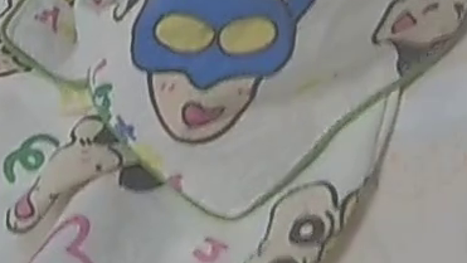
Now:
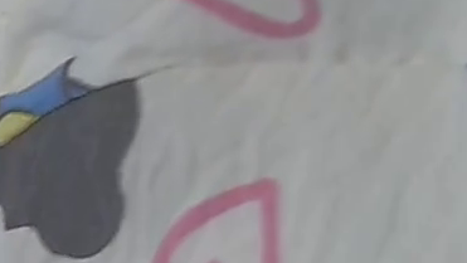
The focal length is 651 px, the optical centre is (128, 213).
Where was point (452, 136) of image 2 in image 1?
out of view
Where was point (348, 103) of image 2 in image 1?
out of view
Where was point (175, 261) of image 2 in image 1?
out of view
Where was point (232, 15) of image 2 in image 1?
out of view
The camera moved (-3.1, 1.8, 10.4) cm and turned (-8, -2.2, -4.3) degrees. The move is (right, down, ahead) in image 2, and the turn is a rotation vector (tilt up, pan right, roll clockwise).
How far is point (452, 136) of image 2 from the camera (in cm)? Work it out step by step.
In image 1: out of view, so can't triangulate
Depth by eye ≈ 8.1 cm
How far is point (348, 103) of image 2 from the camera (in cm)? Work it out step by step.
In image 1: out of view, so can't triangulate
Depth by eye ≈ 8.8 cm
